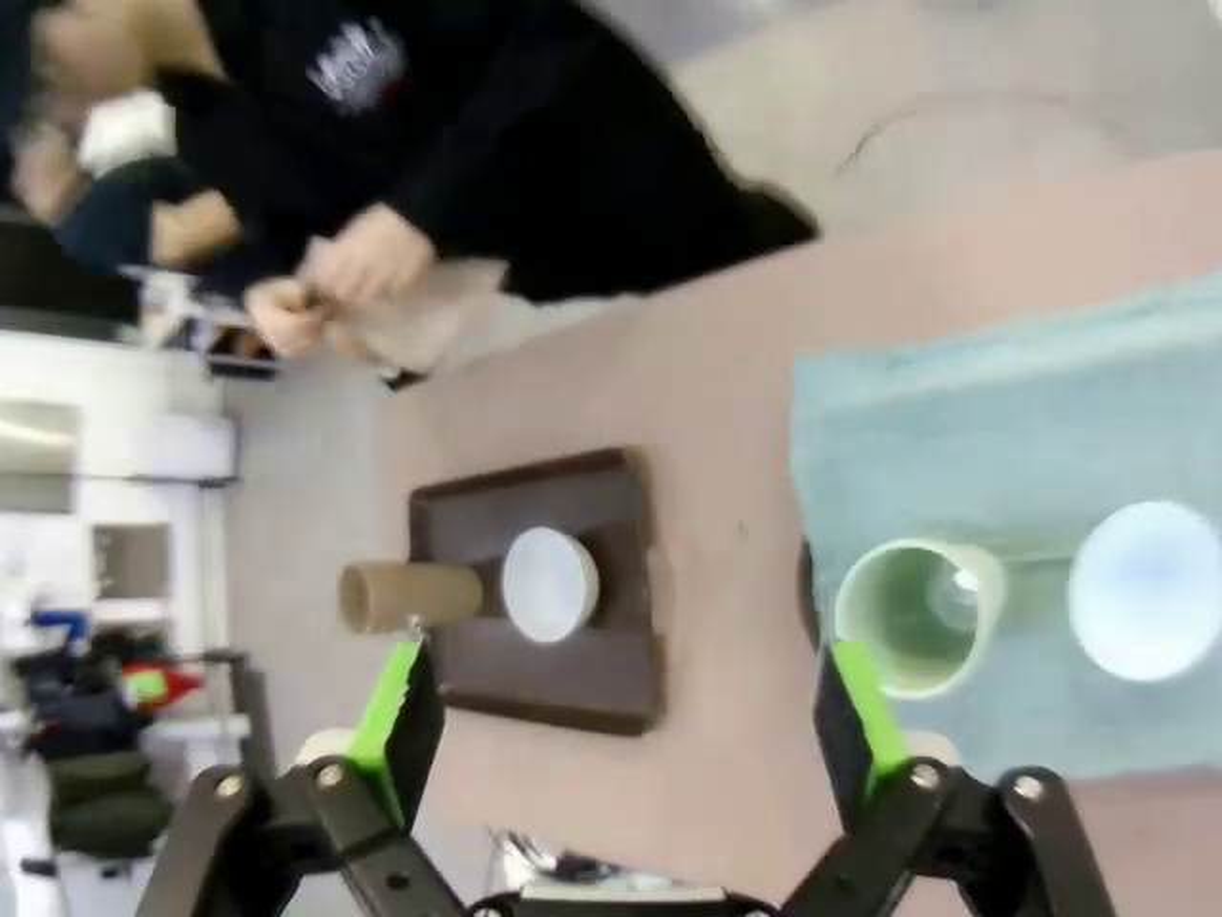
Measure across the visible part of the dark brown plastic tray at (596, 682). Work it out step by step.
Actual size: about 28.7 cm
Edges: (525, 467), (545, 723)
Apparent size = sqrt((545 - 525)^2 + (723 - 467)^2) = 257 px
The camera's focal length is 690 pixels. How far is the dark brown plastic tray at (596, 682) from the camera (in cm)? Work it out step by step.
Distance from the camera = focal length * actual size / apparent size = 690 * 28.7 / 257 = 77.1 cm
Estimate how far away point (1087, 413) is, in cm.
41.8
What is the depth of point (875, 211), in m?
1.393
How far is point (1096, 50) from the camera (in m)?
1.029
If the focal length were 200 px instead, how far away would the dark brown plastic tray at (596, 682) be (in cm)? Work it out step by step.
Distance from the camera = focal length * actual size / apparent size = 200 * 28.7 / 257 = 22.3 cm
